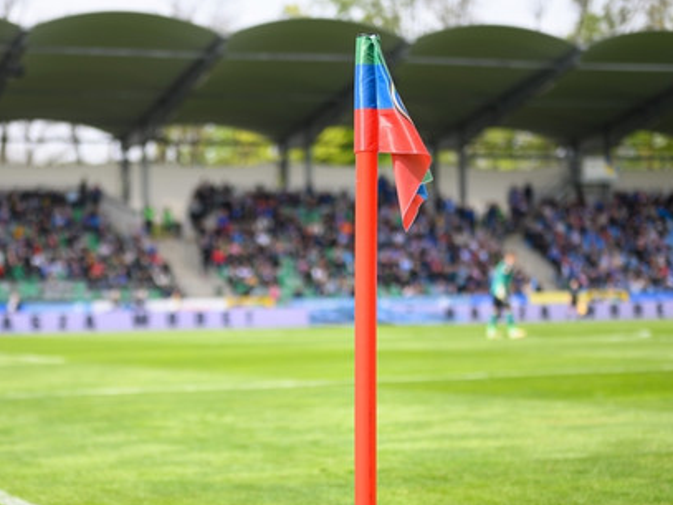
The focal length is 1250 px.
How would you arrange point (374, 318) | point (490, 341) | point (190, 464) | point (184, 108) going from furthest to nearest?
point (184, 108) → point (490, 341) → point (190, 464) → point (374, 318)

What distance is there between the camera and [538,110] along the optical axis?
5736cm

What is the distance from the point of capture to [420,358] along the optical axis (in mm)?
23202

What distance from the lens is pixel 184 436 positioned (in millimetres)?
11646

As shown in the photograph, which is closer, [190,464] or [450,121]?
[190,464]

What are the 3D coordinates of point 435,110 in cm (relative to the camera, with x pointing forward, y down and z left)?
(5622, -632, -438)

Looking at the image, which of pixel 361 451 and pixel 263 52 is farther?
pixel 263 52

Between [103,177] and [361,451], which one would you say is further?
[103,177]

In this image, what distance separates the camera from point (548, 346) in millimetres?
26463

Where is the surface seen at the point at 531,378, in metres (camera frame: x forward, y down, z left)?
(17.99, 1.78, -2.75)

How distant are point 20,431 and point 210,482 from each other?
12.8 feet

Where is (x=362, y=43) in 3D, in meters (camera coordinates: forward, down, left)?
(4.74, -0.79, -0.10)

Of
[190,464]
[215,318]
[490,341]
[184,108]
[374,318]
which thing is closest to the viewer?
[374,318]

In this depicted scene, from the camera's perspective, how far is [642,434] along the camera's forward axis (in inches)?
446

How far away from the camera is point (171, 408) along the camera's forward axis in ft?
46.9

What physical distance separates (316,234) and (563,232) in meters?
12.2

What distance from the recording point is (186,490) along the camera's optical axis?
8.56 meters

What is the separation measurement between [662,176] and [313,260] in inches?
892

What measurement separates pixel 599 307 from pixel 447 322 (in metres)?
6.26

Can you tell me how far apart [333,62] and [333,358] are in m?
25.6

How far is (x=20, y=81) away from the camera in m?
47.5

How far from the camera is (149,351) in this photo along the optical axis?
2676cm

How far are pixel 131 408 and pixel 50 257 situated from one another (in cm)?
3493
